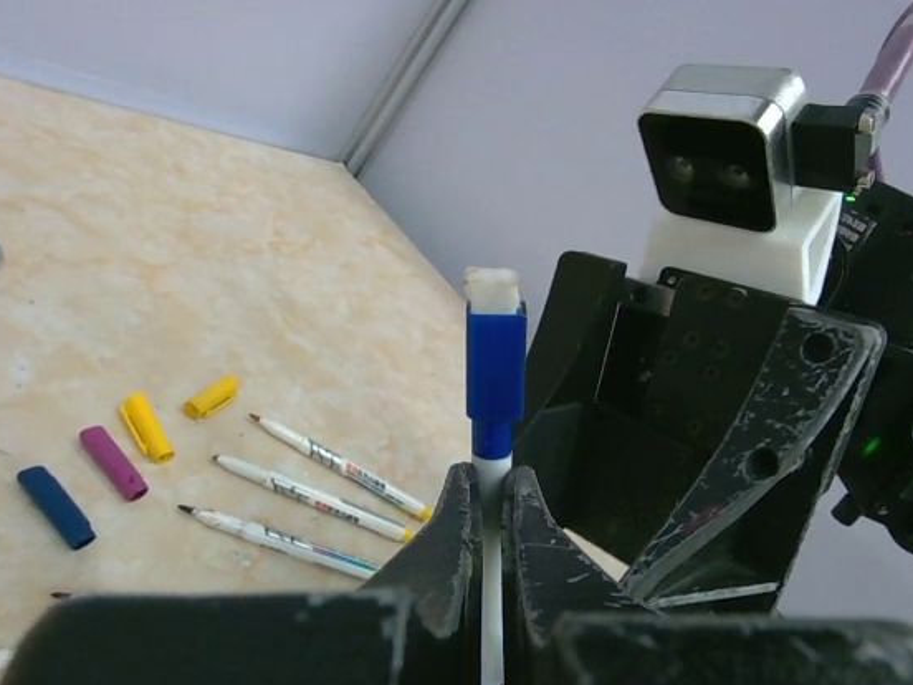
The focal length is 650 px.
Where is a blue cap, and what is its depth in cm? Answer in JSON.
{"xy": [38, 480], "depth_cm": 28.3}
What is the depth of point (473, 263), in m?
0.815
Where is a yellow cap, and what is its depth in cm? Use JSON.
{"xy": [138, 412], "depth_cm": 34.4}
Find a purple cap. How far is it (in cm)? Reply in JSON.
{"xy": [100, 445], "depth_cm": 31.5}
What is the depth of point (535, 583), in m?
0.081
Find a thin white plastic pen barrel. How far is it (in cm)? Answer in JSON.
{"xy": [280, 483], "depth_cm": 37.7}
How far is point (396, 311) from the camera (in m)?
0.639
